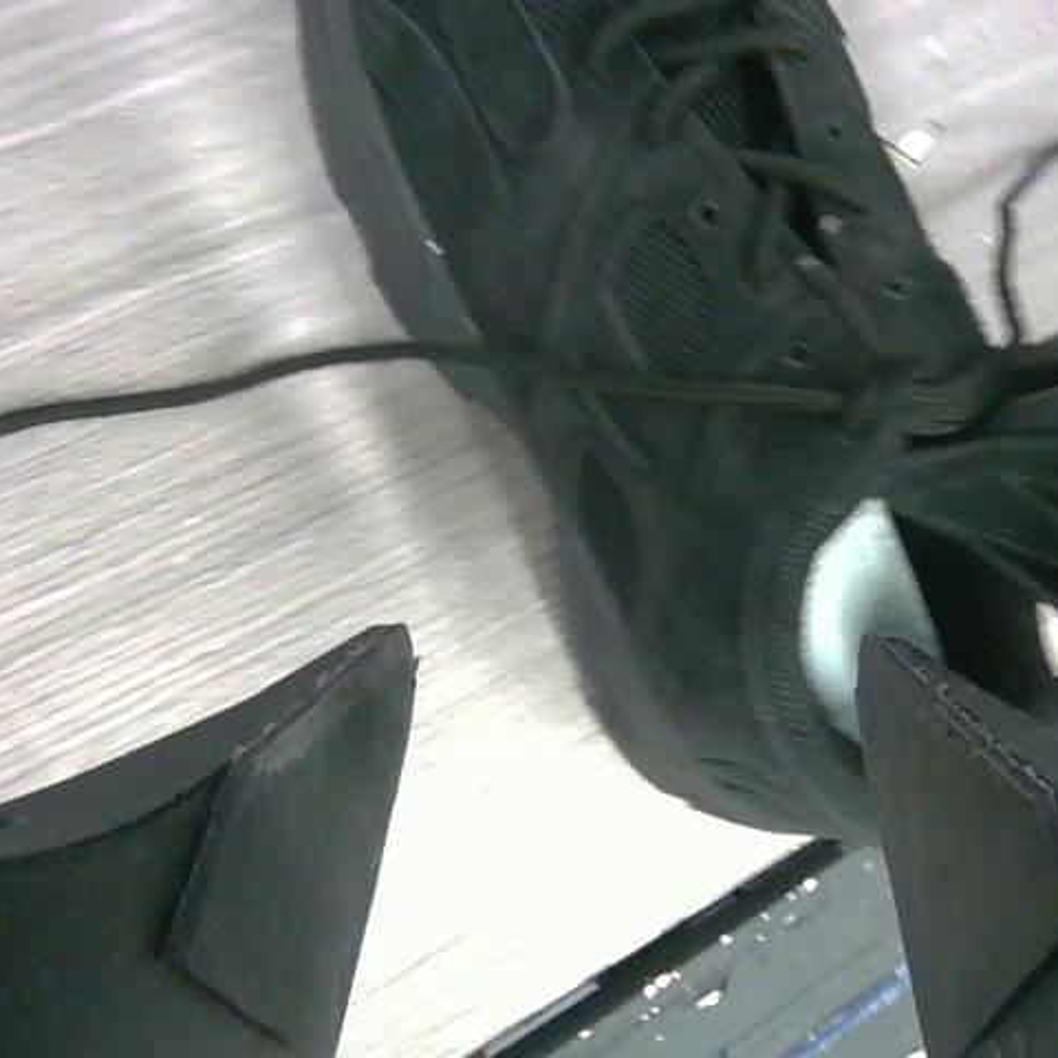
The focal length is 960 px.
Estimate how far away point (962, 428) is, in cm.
17.7
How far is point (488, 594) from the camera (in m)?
0.252
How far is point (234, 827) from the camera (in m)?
0.086
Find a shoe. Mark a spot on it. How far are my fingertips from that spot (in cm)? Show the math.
Where the fingertips would meet: at (627, 649), depth ≈ 14.9 cm
Shoe: at (624, 197), depth ≈ 16.5 cm
Forward = object depth - fingertip depth = 16.5 - 14.9 = 1.6 cm
Right of the fingertips ≈ -0.1 cm
Down from the fingertips ≈ -7.6 cm
Total distance = √(forward² + right² + down²) = √(1.6² + (-0.1)² + (-7.6)²) = 7.8 cm
